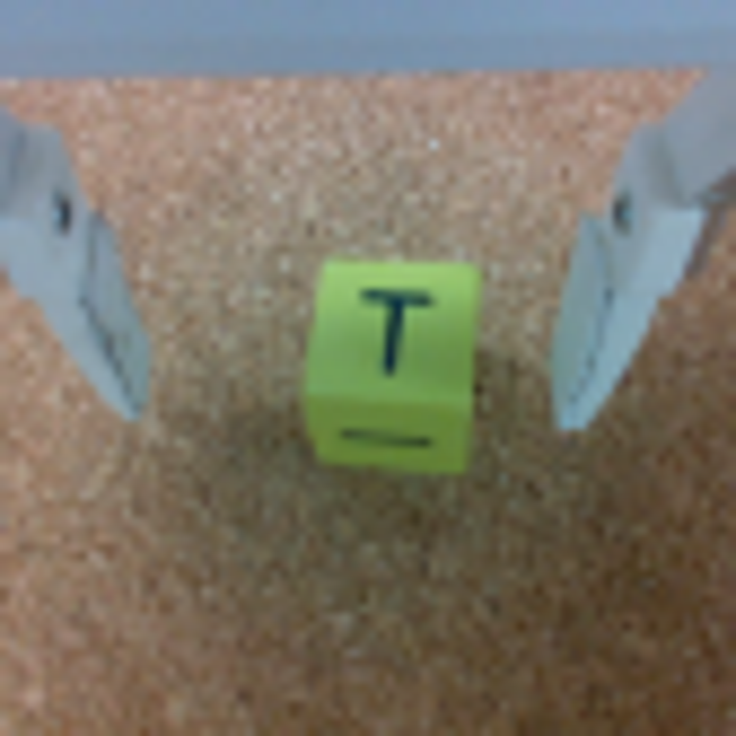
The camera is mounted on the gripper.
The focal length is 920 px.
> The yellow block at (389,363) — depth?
7.3 inches
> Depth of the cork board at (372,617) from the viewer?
7.7 inches
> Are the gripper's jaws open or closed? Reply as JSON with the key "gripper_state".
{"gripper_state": "open"}
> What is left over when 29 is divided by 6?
5
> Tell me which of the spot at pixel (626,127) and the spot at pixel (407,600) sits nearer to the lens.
The spot at pixel (407,600)
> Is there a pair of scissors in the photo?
No
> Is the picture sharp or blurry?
Rather blurry
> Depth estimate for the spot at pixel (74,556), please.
8.0 inches
